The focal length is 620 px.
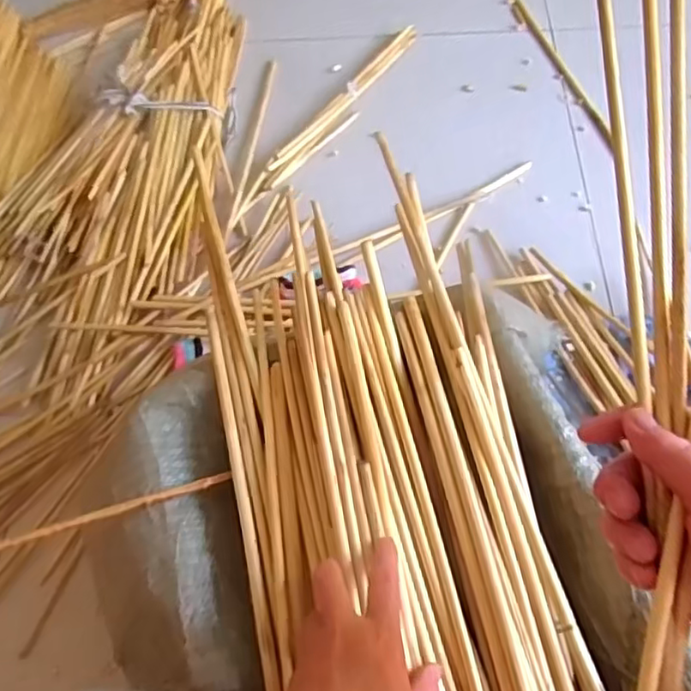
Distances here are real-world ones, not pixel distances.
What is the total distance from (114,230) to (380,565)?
72.8cm

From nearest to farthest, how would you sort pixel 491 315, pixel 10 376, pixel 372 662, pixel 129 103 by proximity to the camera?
pixel 372 662
pixel 491 315
pixel 10 376
pixel 129 103

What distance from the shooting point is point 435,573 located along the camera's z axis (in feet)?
1.46

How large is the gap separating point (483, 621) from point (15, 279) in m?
0.87

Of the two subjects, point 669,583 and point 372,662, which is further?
point 372,662

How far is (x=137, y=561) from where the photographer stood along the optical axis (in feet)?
1.57

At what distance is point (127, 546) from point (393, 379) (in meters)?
0.25

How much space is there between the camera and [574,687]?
0.43m

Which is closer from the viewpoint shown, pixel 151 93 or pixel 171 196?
pixel 171 196

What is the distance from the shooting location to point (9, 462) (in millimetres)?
821

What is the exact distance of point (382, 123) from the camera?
1.10 meters

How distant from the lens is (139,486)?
1.650 ft

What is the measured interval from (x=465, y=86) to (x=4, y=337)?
0.87 metres

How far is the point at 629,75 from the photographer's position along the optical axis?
100.6 centimetres

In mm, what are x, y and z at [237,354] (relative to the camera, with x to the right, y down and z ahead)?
(-94, 8, 539)

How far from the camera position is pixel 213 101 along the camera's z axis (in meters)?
1.10

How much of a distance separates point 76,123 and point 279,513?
962 mm

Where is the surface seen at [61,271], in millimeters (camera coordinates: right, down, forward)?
(-440, -115, 960)

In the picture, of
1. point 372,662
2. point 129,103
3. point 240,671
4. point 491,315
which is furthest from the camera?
point 129,103

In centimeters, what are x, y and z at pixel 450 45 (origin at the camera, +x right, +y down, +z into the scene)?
(18.6, -53.2, 110.1)

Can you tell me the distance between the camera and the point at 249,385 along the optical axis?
52.7 centimetres

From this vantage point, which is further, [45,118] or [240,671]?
[45,118]

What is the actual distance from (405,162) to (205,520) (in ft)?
2.69
